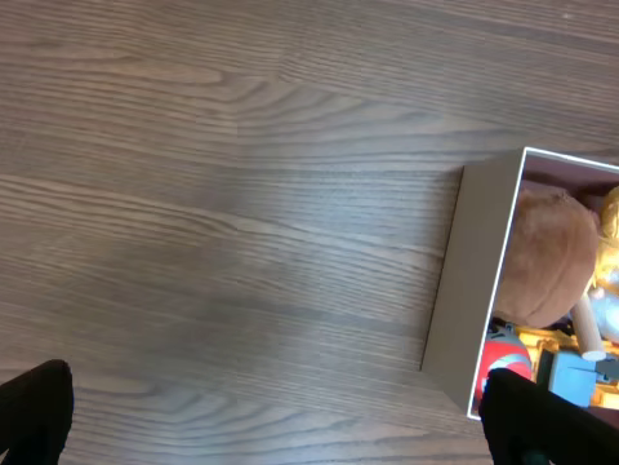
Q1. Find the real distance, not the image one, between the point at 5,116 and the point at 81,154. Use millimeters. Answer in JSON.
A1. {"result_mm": 75}

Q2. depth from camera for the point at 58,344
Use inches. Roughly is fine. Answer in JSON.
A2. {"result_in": 14}

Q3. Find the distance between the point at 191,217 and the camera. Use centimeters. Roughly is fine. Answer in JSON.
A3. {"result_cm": 37}

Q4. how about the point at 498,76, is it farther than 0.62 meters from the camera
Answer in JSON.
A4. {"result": false}

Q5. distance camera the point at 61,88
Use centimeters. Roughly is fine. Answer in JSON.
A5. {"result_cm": 36}

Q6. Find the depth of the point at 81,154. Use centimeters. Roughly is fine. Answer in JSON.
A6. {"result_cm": 36}

